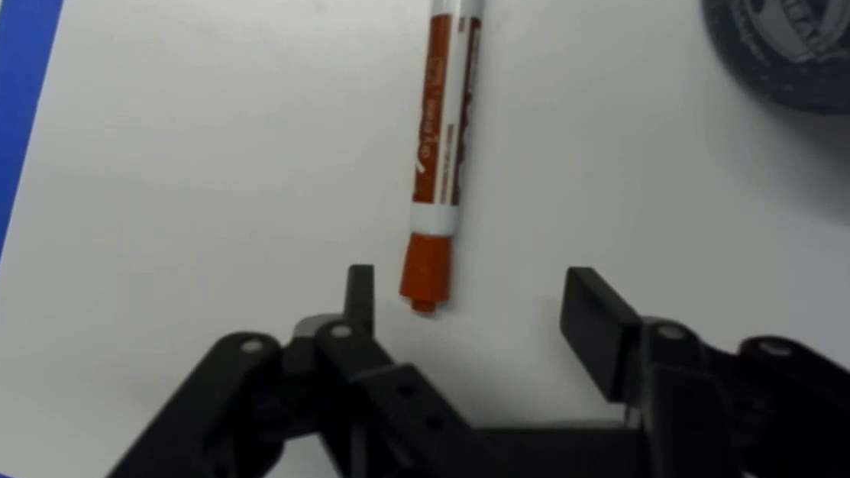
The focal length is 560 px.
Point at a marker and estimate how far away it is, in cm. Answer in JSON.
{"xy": [427, 211], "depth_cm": 20.4}
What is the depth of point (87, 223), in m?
0.228
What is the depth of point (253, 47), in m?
0.215
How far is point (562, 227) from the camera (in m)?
0.214
